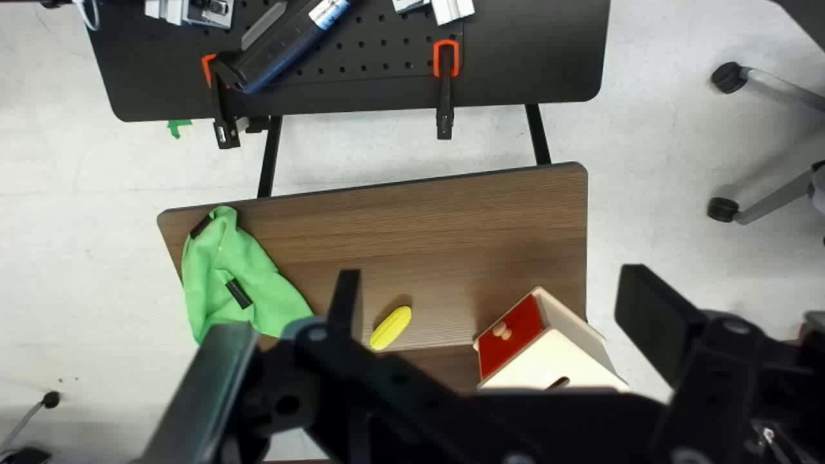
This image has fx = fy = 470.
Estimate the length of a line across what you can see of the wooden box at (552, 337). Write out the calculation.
Physical span ≈ 17.8 cm
Endpoints: (476, 337), (603, 338)
Span in pixels = √((603 − 476)² + (338 − 337)²) = 127 px
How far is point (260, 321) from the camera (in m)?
0.74
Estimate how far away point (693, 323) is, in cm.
12.4
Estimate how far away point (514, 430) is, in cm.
7.7
